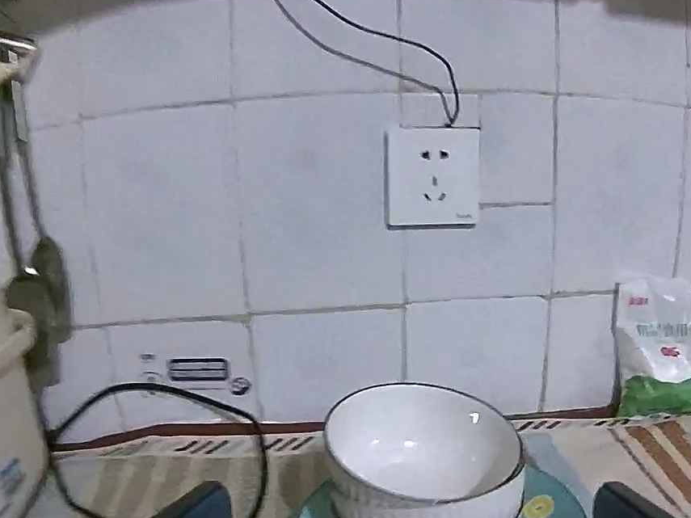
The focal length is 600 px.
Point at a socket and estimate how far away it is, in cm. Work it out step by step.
Pixel: (432, 167)
Opposite edges: (432, 128), (432, 225)
Apparent span = 225 - 128 = 97 px
Real span: about 9.3 cm
Distance from the camera = focal length * real span / apparent span = 600 * 9.3 / 97 = 57.5 cm
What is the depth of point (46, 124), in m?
0.482
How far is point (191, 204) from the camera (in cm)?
53.5
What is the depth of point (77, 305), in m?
0.552
